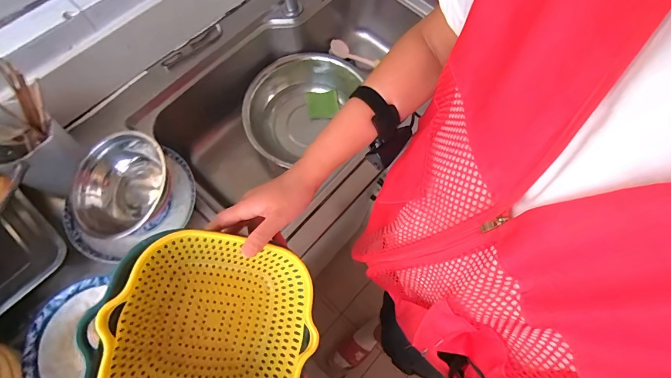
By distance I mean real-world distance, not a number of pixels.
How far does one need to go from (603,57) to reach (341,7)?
867 mm

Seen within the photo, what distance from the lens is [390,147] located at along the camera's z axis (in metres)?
0.464

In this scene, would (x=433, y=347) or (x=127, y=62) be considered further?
(x=127, y=62)

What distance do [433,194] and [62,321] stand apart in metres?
0.623

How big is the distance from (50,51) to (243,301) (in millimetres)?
571

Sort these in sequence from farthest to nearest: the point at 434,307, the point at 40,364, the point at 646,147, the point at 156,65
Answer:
the point at 156,65 > the point at 40,364 > the point at 434,307 > the point at 646,147

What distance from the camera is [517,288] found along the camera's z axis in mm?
276

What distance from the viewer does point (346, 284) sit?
4.465 feet

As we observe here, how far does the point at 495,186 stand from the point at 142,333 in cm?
40.3

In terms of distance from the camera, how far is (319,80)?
954mm

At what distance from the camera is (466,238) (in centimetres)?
32.9

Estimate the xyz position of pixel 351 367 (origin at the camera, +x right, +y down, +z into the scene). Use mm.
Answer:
(59, 651, 1239)

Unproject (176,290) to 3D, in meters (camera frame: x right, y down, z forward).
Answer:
(-0.195, 0.125, 0.417)

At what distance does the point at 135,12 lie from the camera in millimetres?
673

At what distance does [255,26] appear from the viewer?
0.832 meters

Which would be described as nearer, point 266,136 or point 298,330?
point 298,330

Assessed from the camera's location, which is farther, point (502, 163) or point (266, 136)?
point (266, 136)

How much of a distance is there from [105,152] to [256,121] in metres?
0.407

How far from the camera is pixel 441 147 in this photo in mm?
371

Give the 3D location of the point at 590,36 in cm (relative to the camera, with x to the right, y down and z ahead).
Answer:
(14.9, -8.9, 19.8)

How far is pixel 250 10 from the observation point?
86.4cm

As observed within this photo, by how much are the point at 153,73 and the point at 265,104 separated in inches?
11.13

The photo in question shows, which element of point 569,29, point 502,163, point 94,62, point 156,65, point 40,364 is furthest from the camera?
point 156,65
